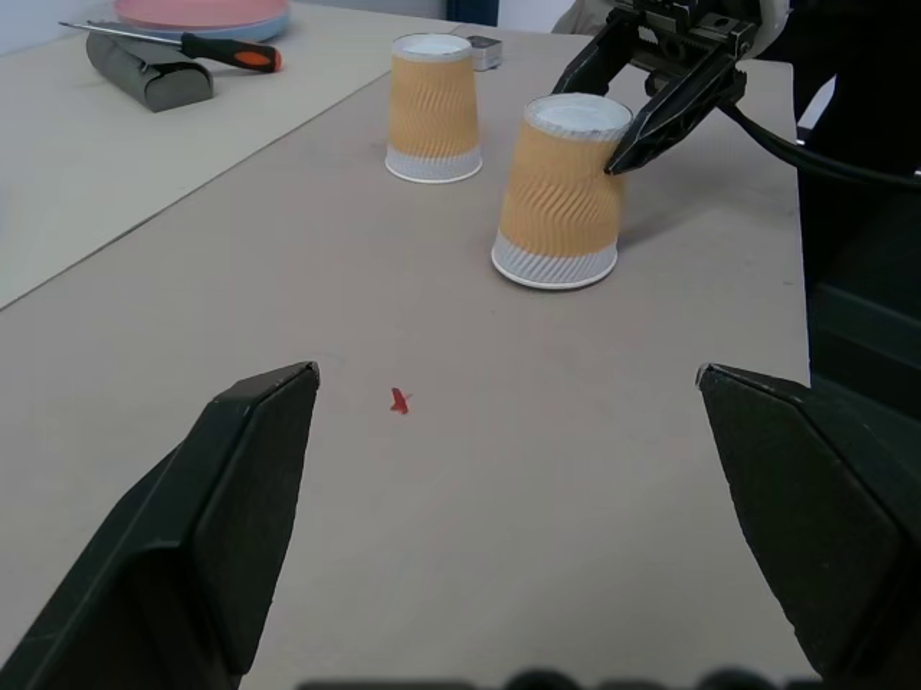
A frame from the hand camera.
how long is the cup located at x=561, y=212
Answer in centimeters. 10.1 centimeters
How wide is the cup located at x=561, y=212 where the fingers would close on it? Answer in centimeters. 5.8 centimeters
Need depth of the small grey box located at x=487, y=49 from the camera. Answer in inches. 22.7 inches
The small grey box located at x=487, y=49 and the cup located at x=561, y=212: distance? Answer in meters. 0.374 meters
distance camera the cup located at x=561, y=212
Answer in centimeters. 28.8 centimeters
